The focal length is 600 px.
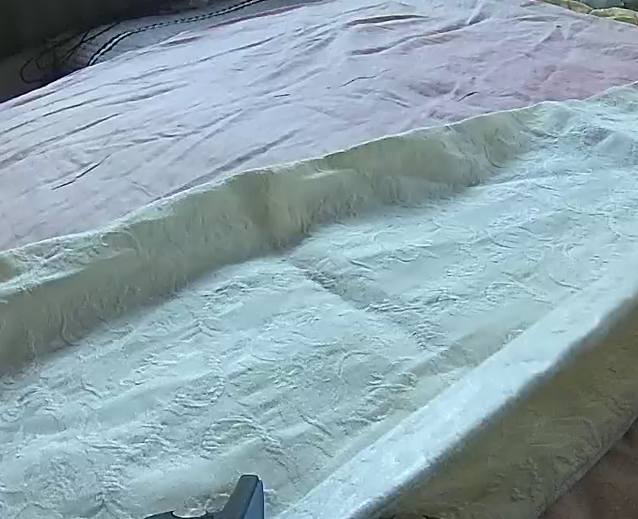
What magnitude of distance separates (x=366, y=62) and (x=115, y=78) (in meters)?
0.28

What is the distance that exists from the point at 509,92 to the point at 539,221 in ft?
0.66

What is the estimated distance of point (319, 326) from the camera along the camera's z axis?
0.22 metres

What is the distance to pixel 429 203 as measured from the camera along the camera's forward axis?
28.1cm

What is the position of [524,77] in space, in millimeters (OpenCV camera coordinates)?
(166, -153, 461)

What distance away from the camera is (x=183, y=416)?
18.5 cm

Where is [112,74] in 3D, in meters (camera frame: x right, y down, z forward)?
(-0.230, -0.215, 0.636)

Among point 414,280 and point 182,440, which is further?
point 414,280

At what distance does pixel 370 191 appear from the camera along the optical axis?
0.29 m

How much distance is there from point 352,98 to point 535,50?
214mm

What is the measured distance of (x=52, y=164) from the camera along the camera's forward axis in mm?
414

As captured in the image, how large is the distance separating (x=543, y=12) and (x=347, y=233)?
58.5 centimetres

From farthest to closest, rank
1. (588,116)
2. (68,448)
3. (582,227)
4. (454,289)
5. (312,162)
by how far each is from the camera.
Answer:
(588,116), (312,162), (582,227), (454,289), (68,448)

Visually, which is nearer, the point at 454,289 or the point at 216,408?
the point at 216,408

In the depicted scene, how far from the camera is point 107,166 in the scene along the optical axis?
393mm

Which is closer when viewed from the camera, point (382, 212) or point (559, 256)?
point (559, 256)

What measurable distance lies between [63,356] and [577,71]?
45.3 cm

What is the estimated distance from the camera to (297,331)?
0.712ft

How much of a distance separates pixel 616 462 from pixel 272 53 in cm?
53.0

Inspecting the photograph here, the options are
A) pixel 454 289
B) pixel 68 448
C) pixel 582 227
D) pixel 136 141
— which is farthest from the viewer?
pixel 136 141

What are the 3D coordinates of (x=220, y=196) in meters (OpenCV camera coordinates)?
(-0.045, -0.029, 0.273)

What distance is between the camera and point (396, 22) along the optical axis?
0.66 m

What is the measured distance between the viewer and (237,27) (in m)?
0.75
